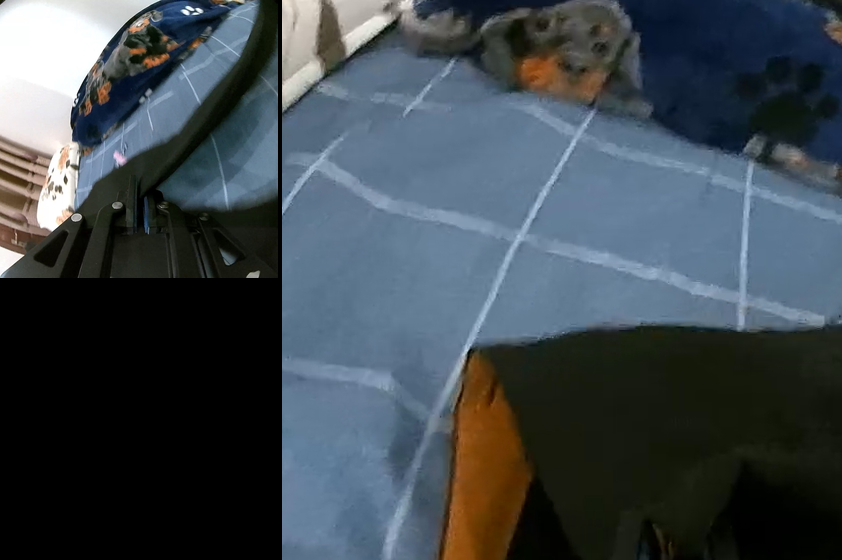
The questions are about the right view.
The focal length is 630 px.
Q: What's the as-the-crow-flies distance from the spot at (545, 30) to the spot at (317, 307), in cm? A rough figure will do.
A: Best guess: 28 centimeters.
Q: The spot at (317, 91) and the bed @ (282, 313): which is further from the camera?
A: That would be the spot at (317, 91).
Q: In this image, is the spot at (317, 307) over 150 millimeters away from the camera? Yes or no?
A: yes
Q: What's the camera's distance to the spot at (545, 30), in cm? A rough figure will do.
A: About 45 centimeters.
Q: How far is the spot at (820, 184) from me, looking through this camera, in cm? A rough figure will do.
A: 45 centimeters, roughly.
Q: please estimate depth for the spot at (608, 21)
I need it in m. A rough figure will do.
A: Approximately 0.43 meters.
